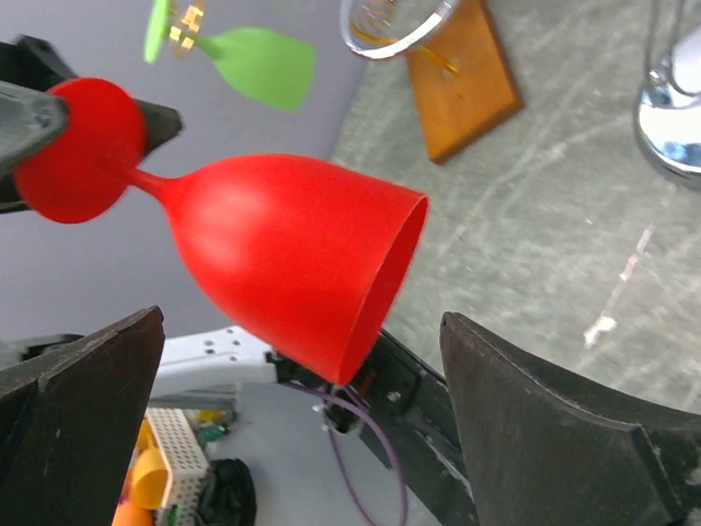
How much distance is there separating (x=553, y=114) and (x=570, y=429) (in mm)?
490

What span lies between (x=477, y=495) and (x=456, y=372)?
1.22 inches

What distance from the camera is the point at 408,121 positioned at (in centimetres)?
66.8

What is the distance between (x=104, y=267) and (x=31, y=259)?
98mm

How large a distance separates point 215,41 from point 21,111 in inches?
14.11

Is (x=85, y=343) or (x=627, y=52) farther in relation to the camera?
(x=627, y=52)

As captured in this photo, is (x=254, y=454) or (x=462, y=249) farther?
(x=254, y=454)

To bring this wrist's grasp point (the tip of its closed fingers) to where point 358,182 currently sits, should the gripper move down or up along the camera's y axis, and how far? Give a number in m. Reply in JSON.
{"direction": "up", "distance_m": 0.047}

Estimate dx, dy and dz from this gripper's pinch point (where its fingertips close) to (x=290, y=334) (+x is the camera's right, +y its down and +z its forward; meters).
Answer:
(-0.005, 0.008, 0.020)

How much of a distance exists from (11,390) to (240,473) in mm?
744

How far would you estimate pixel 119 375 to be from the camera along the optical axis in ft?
0.370

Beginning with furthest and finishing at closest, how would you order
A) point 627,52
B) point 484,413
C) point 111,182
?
1. point 627,52
2. point 111,182
3. point 484,413

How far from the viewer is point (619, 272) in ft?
1.368

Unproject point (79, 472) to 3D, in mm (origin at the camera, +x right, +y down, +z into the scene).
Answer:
(-56, 44, 94)

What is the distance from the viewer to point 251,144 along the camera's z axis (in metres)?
0.746

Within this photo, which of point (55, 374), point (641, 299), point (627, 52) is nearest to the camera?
point (55, 374)

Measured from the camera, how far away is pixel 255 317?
0.173m

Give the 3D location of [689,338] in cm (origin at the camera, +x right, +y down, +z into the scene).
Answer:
(25.2, 5.6, 37.0)

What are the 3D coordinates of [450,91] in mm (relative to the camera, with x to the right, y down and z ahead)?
(121, -209, 587)

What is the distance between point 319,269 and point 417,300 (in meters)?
0.439

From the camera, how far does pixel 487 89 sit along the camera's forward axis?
1.783 feet

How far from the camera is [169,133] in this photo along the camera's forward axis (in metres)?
0.245

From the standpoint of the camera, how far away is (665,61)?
1.335 feet

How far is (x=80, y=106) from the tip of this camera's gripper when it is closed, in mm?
151

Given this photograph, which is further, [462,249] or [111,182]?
[462,249]

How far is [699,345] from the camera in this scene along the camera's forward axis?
0.364m

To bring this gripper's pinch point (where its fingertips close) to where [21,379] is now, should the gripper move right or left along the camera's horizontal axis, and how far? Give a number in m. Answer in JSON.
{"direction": "left", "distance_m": 0.045}
